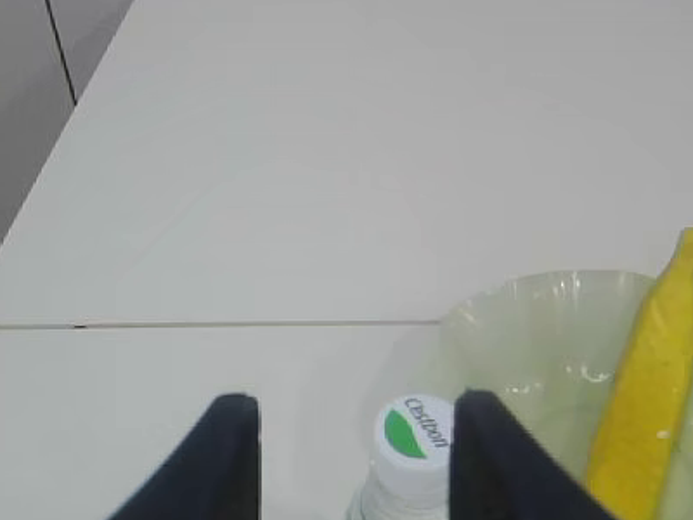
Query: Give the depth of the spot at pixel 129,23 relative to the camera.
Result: approximately 960 mm
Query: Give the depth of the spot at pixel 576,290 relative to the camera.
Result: approximately 521 mm
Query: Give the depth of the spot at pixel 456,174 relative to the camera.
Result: approximately 712 mm
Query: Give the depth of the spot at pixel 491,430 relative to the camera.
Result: approximately 106 mm
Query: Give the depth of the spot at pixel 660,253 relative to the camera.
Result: approximately 624 mm
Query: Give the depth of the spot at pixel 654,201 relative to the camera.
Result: approximately 674 mm
